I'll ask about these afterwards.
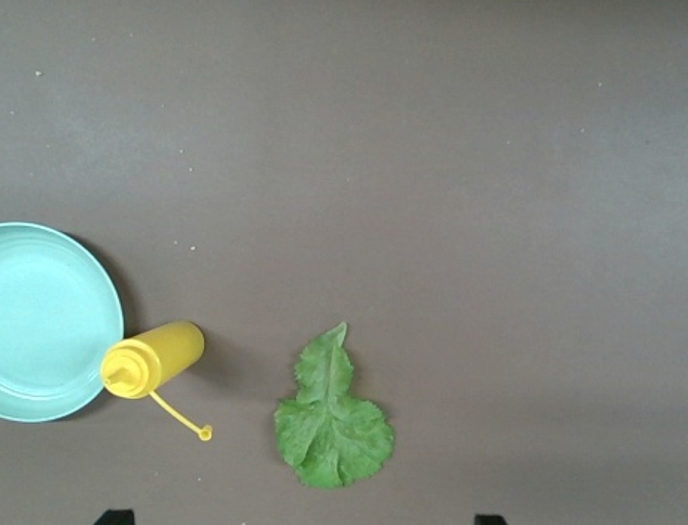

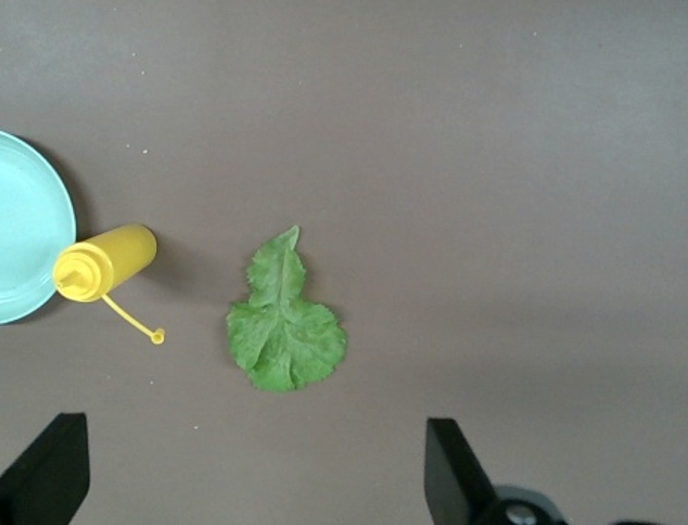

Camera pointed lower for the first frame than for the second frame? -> No
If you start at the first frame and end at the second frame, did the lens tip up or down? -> Down
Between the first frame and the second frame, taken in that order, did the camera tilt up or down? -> Down
